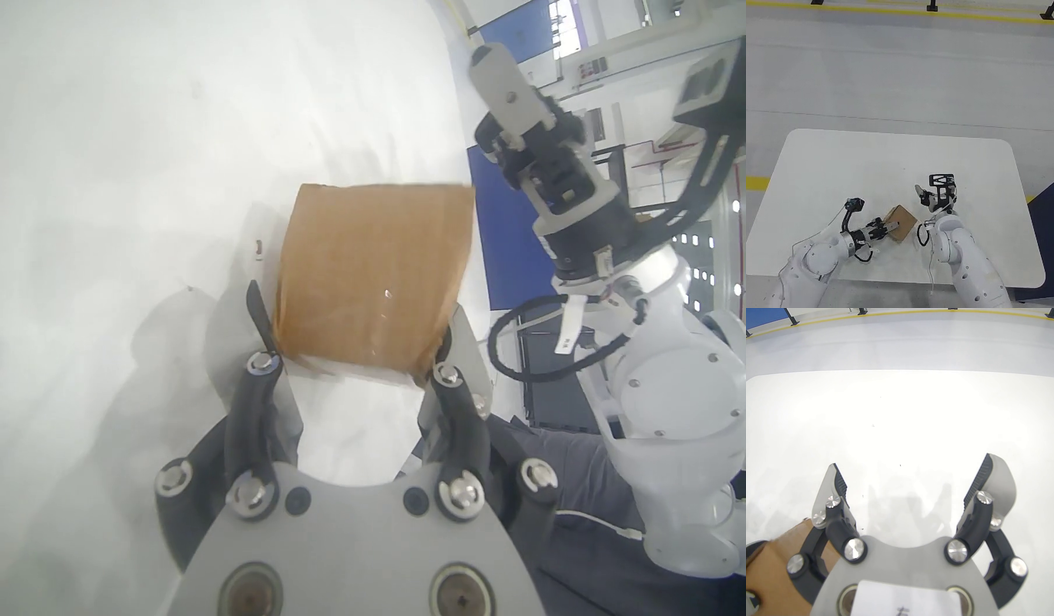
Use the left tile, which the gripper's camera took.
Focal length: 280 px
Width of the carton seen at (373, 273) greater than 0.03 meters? Yes
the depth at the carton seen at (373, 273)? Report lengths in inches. 4.3 inches
